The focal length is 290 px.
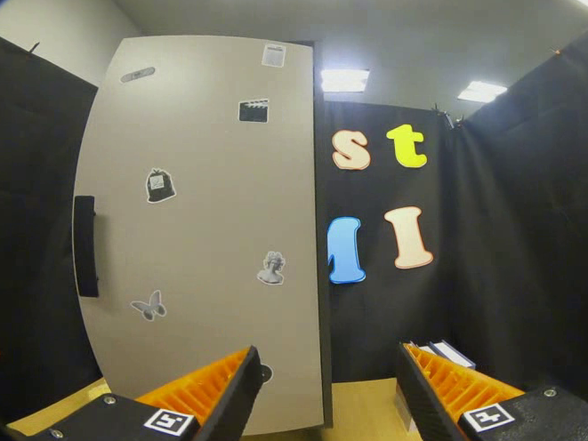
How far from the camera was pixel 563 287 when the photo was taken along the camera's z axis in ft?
1.796

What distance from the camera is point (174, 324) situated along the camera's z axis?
33.0 centimetres

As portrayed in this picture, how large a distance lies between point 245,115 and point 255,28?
2419mm

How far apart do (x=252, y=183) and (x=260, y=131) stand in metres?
0.087

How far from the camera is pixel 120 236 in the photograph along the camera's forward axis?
0.316 metres

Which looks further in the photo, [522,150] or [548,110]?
[522,150]

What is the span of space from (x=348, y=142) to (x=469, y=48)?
1.893 meters

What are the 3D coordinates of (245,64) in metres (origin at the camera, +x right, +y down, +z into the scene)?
(-0.083, -0.277, 0.387)

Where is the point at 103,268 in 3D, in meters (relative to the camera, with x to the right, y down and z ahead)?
(-0.249, 0.069, 0.308)

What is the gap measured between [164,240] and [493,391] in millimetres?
361

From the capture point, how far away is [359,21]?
5.804 ft

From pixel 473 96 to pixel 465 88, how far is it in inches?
8.01

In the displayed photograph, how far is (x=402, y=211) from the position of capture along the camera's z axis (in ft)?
3.809

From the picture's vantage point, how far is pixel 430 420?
77 millimetres

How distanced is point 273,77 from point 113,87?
261 mm

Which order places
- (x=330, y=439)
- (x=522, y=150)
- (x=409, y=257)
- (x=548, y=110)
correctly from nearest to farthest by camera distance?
1. (x=330, y=439)
2. (x=548, y=110)
3. (x=522, y=150)
4. (x=409, y=257)

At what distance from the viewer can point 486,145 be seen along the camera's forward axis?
1.015m

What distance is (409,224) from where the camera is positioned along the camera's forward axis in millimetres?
1139

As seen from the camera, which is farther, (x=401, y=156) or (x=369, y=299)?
(x=401, y=156)

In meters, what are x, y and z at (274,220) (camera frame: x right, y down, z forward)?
(-0.027, -0.001, 0.388)

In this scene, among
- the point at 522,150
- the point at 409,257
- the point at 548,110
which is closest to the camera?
the point at 548,110

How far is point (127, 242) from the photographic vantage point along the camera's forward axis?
1.042 feet

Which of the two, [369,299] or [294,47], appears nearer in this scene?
[294,47]
